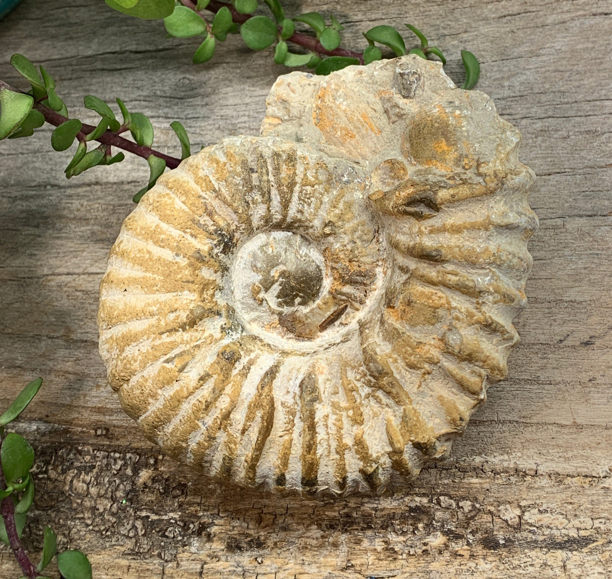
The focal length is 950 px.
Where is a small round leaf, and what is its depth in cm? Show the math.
Location: (387, 38)
Edges: (369, 28), (405, 48)
Size in the image = sqrt((405 - 369)^2 + (48 - 28)^2) = 41 px
Real size ≈ 1.2 cm
Distance from the camera = focal length * real size / size in the image = 950 * 1.2 / 41 = 27.8 cm
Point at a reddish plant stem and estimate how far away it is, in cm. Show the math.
Location: (108, 137)
Edges: (34, 106), (178, 165)
Size in the image = sqrt((178 - 34)^2 + (165 - 106)^2) = 156 px
Real size ≈ 4.6 cm
Distance from the camera = focal length * real size / size in the image = 950 * 4.6 / 156 = 28.0 cm
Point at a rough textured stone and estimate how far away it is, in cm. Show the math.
Location: (326, 283)
Edges: (161, 444), (495, 114)
Size in the image = sqrt((495 - 161)^2 + (444 - 114)^2) = 470 px
Real size ≈ 12.4 cm
Distance from the camera = focal length * real size / size in the image = 950 * 12.4 / 470 = 25.1 cm
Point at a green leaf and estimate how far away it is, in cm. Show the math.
Location: (153, 177)
Edges: (137, 202), (160, 159)
Size in the image = sqrt((160 - 137)^2 + (202 - 159)^2) = 49 px
Real size ≈ 1.4 cm
Distance from the camera = focal length * real size / size in the image = 950 * 1.4 / 49 = 27.1 cm
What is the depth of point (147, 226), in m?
0.251
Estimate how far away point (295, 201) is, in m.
0.251
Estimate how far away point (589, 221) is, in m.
0.293
